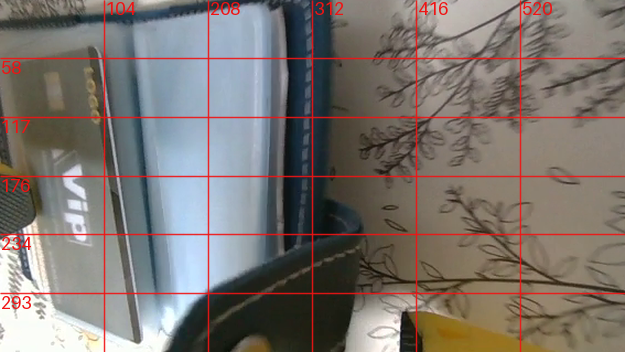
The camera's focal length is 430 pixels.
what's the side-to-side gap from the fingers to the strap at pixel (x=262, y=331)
1.4 cm left
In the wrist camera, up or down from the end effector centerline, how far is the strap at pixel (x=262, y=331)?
1.9 cm up
